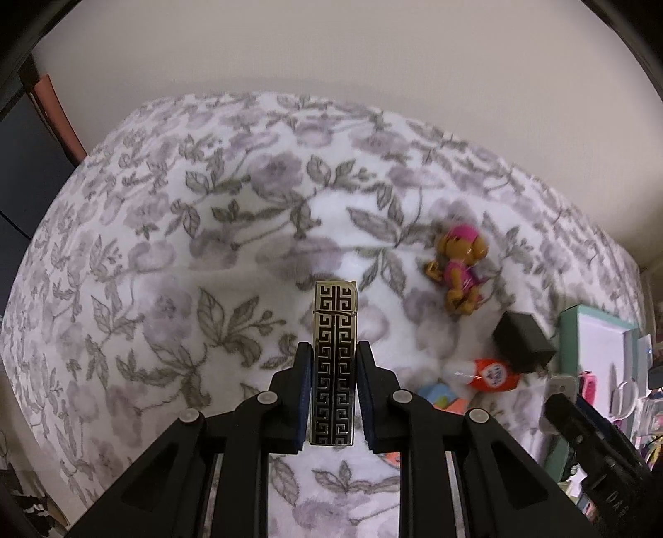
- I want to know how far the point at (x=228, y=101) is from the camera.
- Roughly 331 mm
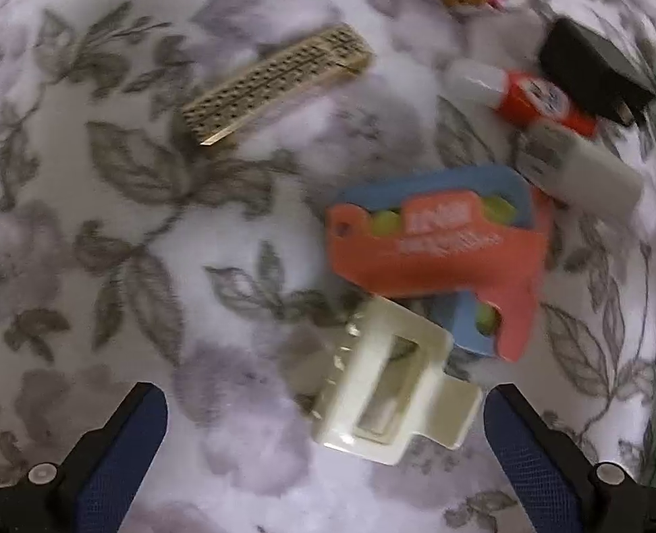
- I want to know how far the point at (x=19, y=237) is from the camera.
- Roughly 145 mm
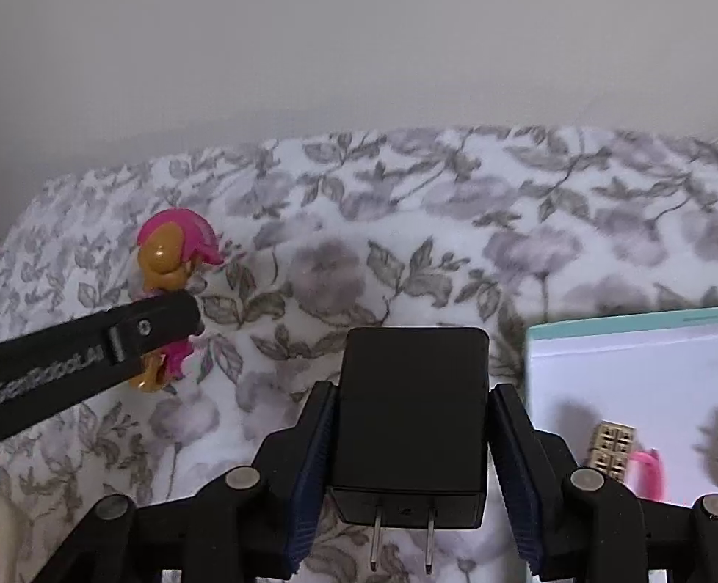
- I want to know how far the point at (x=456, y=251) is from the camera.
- Roughly 325 mm
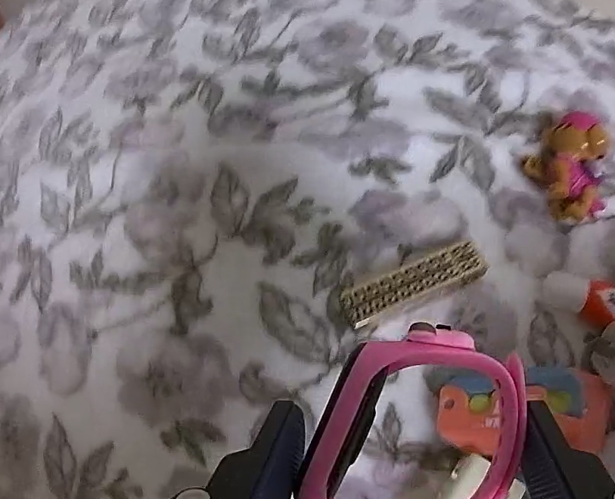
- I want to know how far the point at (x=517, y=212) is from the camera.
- Roughly 262 mm
